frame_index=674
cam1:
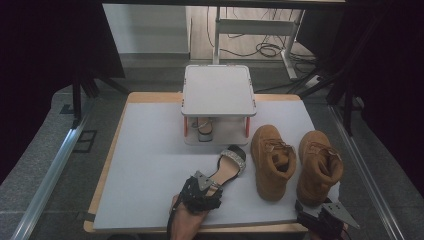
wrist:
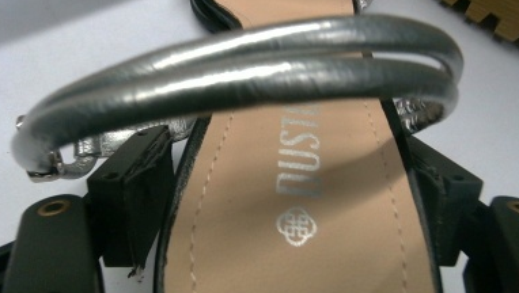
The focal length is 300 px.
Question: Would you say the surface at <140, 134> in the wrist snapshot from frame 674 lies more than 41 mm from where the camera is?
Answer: Yes.

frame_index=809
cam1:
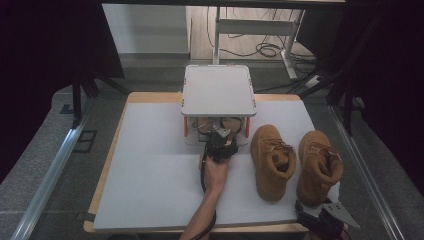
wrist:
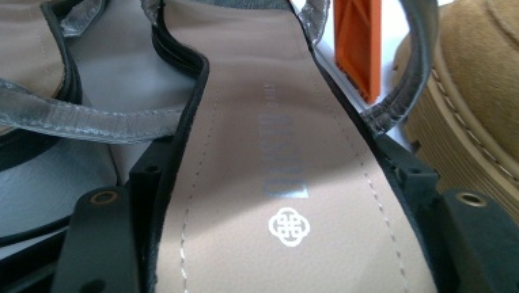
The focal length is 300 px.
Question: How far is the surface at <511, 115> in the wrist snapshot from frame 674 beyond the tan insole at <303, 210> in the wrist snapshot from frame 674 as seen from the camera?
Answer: Approx. 80 mm.

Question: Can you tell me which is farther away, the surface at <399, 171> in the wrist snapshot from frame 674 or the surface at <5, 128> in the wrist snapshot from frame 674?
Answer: The surface at <5, 128> in the wrist snapshot from frame 674.

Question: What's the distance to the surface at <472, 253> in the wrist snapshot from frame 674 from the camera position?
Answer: Approx. 65 mm.

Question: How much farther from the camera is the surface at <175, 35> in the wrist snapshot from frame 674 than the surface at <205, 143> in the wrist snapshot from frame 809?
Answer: 71 mm.

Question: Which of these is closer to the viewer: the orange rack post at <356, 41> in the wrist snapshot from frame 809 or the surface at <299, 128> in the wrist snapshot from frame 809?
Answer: The surface at <299, 128> in the wrist snapshot from frame 809.

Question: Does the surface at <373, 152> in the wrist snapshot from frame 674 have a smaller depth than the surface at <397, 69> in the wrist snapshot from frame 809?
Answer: Yes.

